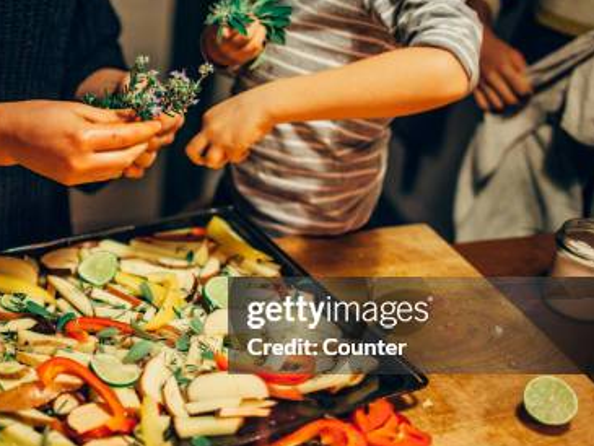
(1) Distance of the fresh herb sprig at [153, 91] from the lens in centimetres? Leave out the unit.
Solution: 108.2
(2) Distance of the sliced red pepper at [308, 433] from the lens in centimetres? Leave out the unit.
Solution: 102.5
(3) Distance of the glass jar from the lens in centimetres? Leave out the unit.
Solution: 119.3
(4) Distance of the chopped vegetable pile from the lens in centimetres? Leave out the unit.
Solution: 108.7
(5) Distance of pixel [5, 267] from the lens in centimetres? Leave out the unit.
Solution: 116.1
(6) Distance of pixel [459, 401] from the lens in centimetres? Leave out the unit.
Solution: 110.4
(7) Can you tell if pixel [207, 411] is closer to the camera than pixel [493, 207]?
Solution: Yes
